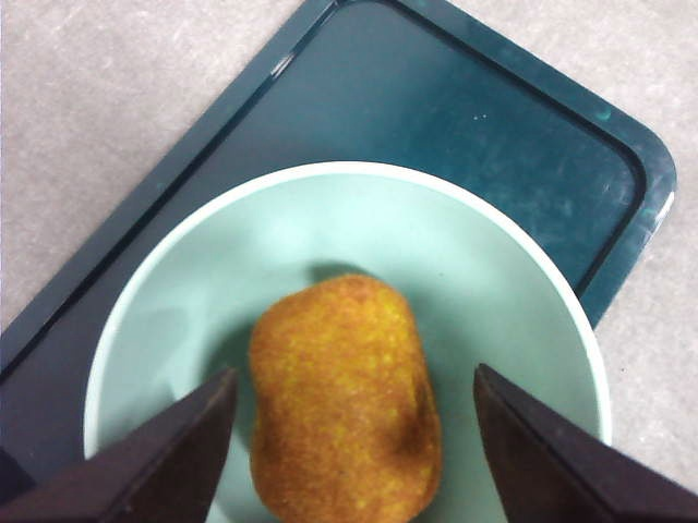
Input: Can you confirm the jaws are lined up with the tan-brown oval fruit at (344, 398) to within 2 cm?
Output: yes
